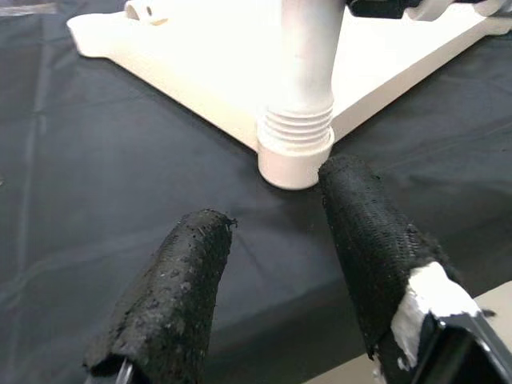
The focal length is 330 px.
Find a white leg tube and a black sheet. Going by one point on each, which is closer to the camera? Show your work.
White leg tube: pixel (296, 136), depth: about 19.0 cm
Black sheet: pixel (106, 162), depth: about 24.7 cm
Compare the depths: 19.0 < 24.7
Closer to the camera: white leg tube
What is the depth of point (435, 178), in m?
0.228
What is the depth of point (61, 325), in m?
0.162
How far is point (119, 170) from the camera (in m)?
0.241
